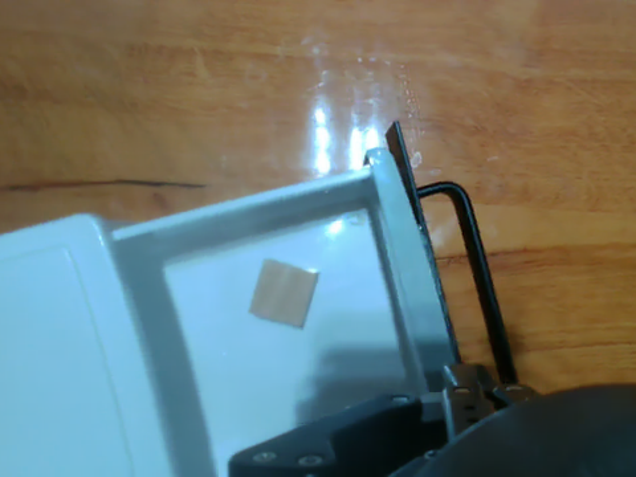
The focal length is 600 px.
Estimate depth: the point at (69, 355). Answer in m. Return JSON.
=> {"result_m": 0.261}
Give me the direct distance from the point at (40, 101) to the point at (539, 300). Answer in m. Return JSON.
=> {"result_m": 0.405}
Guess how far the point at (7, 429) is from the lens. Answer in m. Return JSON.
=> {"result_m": 0.263}
